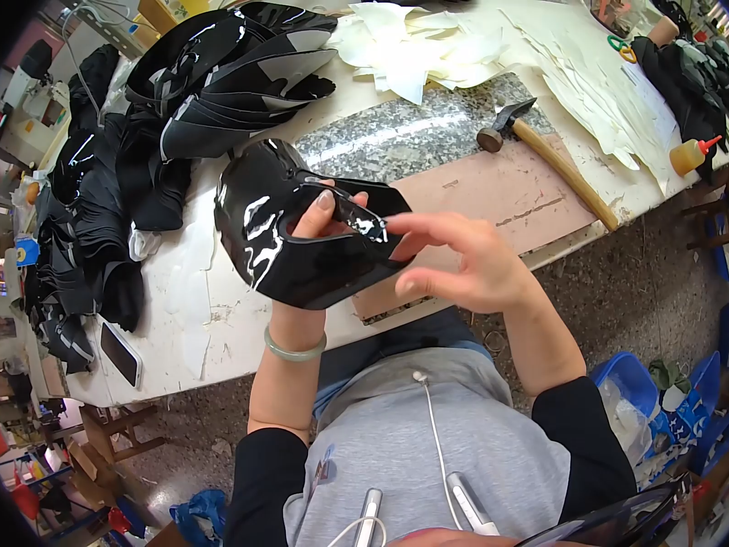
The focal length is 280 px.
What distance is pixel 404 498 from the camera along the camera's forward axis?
0.183m

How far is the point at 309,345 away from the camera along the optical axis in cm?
28.4

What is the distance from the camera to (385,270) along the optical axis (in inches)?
9.69

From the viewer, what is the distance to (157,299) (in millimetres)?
413

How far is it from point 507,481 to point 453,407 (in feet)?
0.371

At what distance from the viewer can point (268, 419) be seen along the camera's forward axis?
0.302 m

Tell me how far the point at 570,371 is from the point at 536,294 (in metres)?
0.135

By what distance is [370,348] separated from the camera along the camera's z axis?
1.575ft

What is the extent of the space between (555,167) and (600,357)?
117.0 centimetres

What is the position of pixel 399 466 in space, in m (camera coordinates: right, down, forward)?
(0.030, 0.181, 0.217)

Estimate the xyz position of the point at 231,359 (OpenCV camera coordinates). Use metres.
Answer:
(-0.206, 0.132, 0.386)

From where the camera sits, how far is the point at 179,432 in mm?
1142

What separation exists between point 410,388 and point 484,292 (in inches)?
8.02

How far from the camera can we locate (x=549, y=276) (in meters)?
0.983

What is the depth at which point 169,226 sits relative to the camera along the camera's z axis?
0.403m

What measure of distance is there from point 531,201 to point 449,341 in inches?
9.92

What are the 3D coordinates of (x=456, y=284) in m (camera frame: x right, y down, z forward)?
(0.070, 0.008, 0.205)
